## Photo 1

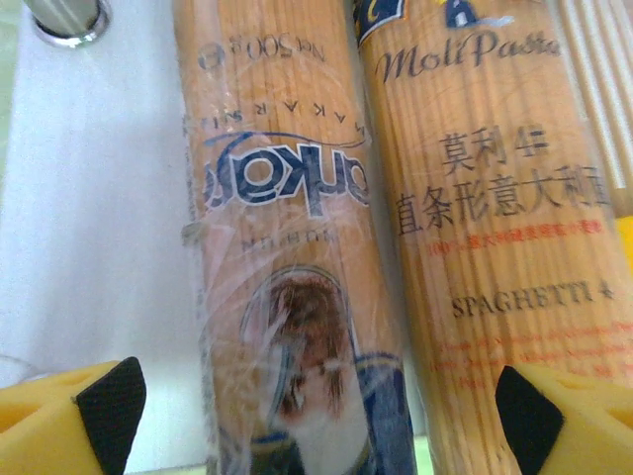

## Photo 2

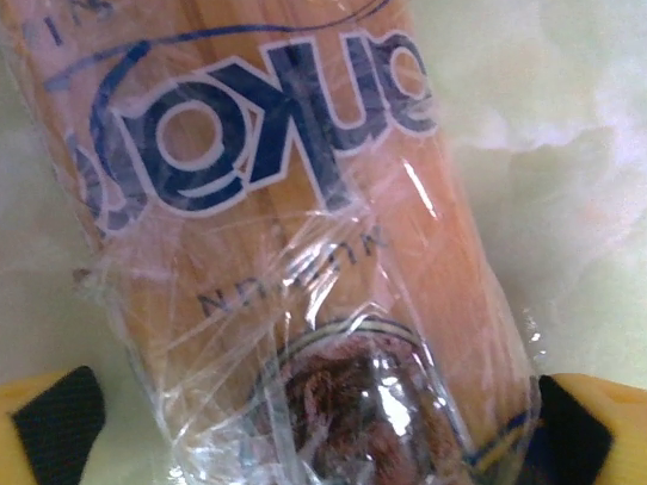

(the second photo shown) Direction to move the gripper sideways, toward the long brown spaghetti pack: left.
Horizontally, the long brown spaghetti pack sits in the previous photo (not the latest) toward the right.
